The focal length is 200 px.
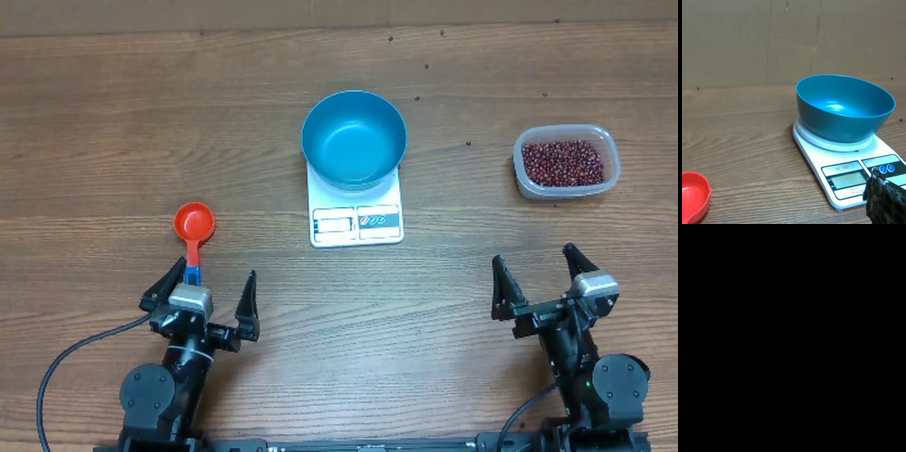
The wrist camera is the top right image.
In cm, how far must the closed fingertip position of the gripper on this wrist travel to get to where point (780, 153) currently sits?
26.8

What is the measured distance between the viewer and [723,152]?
0.344 metres

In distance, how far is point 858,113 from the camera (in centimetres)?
41.9

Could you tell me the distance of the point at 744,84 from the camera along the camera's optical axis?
0.602 meters

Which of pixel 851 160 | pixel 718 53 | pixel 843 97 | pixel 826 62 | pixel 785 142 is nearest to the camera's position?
pixel 851 160

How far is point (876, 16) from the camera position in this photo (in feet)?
2.099

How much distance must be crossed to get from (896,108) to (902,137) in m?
0.143

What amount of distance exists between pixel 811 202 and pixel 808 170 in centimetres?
5.8

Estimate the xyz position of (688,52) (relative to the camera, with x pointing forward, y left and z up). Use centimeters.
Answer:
(50.9, 28.0, 15.8)

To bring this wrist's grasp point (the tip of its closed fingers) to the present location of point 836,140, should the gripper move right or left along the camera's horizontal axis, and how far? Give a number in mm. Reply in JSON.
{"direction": "right", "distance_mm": 79}

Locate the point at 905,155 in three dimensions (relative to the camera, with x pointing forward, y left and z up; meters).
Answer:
(0.396, -0.205, -0.081)

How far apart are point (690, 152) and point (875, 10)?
2.086 feet

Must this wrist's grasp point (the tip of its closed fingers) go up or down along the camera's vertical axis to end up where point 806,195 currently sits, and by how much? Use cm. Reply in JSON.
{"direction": "down", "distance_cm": 8.5}

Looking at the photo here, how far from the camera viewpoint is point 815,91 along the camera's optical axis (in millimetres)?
427

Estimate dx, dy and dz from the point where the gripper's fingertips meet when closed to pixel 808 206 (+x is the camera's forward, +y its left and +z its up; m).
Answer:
(0.180, -0.030, -0.094)

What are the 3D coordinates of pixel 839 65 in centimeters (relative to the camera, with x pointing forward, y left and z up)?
(68.0, -14.5, 15.3)

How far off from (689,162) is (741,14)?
15.41 inches

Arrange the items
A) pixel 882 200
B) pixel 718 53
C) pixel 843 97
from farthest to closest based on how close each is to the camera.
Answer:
pixel 718 53, pixel 843 97, pixel 882 200

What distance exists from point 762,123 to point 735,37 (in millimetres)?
262

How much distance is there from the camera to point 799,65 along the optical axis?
633mm

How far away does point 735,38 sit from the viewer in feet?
1.750

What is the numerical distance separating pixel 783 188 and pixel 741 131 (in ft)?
0.519

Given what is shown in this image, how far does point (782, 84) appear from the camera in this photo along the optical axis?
2.088 ft

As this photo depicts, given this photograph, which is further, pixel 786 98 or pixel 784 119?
pixel 786 98

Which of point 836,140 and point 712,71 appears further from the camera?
point 712,71

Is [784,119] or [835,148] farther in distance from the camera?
[784,119]

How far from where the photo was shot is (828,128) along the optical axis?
0.321m
